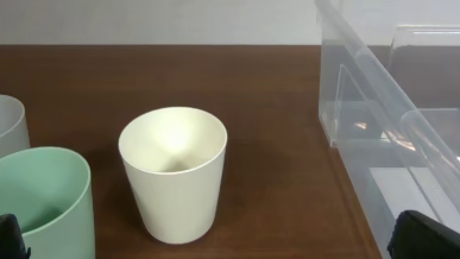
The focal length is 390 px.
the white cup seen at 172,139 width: 6.3 cm
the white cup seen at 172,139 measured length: 10.3 cm
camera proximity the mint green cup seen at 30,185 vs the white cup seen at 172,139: The mint green cup
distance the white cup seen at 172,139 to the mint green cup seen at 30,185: 10.9 cm
